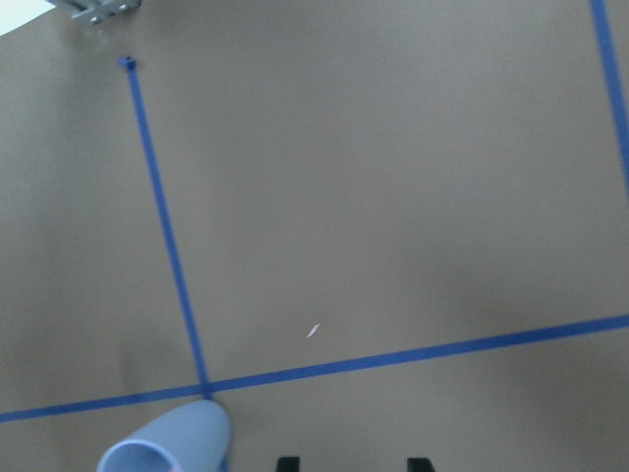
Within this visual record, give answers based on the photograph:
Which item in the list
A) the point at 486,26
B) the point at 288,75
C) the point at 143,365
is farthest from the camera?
the point at 143,365

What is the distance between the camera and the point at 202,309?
42.4 cm

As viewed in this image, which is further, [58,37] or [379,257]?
[58,37]

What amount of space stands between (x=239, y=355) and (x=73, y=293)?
18.5cm

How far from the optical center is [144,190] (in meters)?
0.436

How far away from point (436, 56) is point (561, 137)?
0.117m

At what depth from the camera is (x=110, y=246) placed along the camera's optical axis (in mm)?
445

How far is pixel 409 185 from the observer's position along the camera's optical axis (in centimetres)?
38.0

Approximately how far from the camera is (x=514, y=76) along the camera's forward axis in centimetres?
36.0

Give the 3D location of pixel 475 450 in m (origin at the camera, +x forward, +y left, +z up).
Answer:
(0.372, -0.131, -0.177)

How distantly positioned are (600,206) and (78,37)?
1.626 feet

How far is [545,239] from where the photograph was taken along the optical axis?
357 millimetres

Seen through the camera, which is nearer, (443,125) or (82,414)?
(443,125)

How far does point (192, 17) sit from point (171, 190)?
16.1 centimetres

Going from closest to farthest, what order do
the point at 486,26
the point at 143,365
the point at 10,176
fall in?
the point at 486,26
the point at 143,365
the point at 10,176

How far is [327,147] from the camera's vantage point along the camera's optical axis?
39.5 centimetres

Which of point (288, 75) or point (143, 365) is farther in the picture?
point (143, 365)

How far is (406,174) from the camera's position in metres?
0.380

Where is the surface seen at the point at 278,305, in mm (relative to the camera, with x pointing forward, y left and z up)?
(408, 33, -63)

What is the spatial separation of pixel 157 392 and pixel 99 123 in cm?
26.8

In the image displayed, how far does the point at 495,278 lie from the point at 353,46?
22.7cm

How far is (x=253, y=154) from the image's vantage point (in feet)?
1.346

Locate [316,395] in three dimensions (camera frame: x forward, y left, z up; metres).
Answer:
(0.401, -0.001, -0.142)
